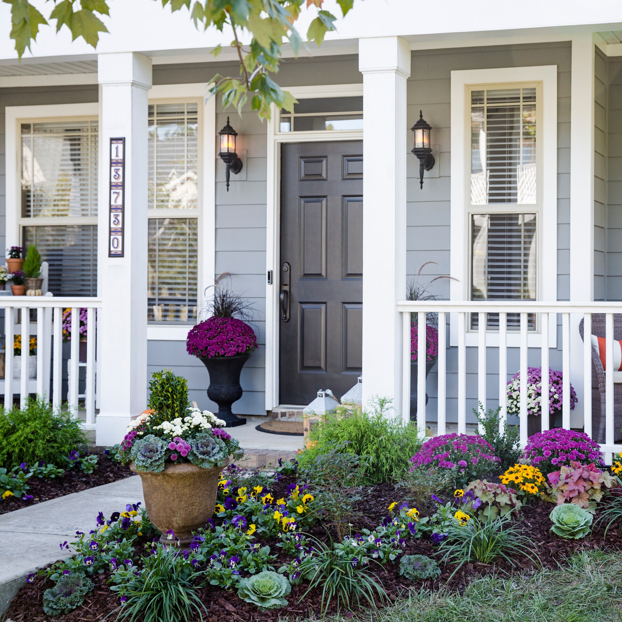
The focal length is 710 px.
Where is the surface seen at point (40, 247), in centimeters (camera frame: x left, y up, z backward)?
(232, 55, -606)

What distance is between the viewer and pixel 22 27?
2.00m

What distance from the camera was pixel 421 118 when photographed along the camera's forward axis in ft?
17.3

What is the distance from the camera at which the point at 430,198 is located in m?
5.31

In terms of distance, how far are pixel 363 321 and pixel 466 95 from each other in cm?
214

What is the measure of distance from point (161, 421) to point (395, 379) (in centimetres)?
171

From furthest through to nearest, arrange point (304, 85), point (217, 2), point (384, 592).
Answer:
1. point (304, 85)
2. point (384, 592)
3. point (217, 2)

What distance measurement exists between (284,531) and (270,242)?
3115 mm

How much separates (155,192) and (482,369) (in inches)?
122

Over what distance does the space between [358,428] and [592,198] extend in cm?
267

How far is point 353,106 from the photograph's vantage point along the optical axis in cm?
550

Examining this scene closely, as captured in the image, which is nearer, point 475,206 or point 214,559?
point 214,559

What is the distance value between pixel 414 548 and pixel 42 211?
464 cm

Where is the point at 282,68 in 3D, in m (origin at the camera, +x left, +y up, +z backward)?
(0.22, 1.90, -5.55)

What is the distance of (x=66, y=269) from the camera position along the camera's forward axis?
6.02m

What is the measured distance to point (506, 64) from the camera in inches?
204

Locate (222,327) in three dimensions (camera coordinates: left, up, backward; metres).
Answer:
(0.66, -0.12, -5.25)

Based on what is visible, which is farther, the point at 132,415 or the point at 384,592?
the point at 132,415

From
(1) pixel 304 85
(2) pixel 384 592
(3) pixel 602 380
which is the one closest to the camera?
(2) pixel 384 592

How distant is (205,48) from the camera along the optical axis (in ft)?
14.6

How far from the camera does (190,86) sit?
569 cm

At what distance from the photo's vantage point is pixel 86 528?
3.19 metres

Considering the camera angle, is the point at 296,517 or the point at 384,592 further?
the point at 296,517
